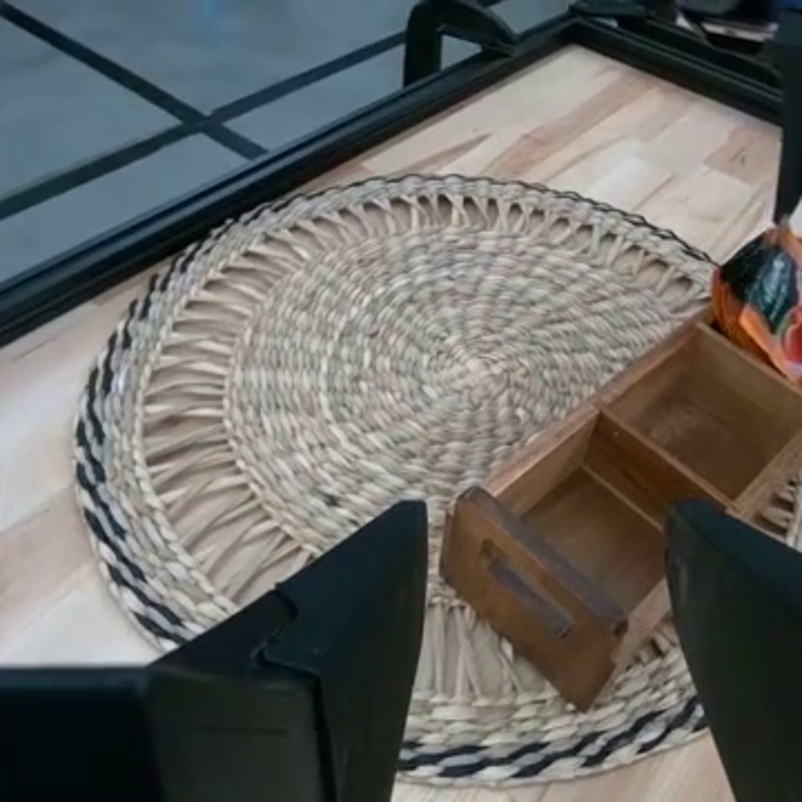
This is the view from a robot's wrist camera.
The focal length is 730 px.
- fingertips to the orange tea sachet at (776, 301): 26.6 cm
